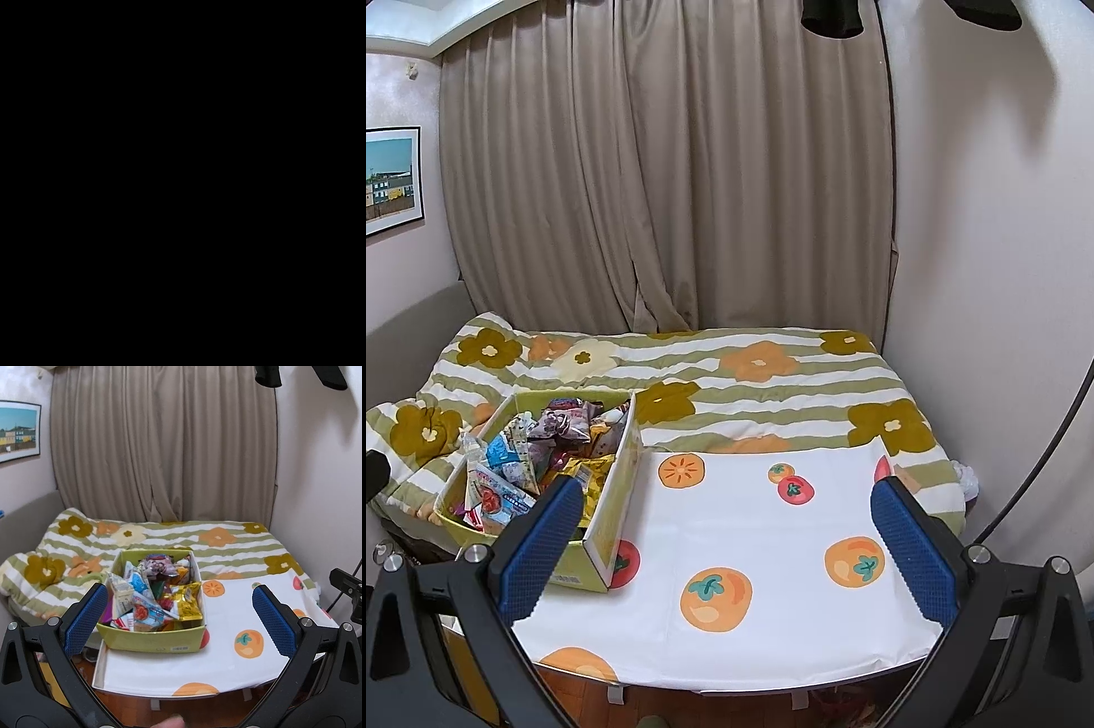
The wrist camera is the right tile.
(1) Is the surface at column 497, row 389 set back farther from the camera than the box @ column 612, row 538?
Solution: Yes
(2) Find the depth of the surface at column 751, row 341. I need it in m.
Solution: Approximately 1.376 m
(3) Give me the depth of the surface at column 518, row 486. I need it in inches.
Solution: Approximately 14.6 in
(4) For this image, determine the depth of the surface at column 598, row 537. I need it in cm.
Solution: Approximately 34.2 cm
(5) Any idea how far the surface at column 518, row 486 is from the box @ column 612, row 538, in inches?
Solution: Approximately 5.7 in
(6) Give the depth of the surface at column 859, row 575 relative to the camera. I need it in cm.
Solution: Approximately 36.9 cm
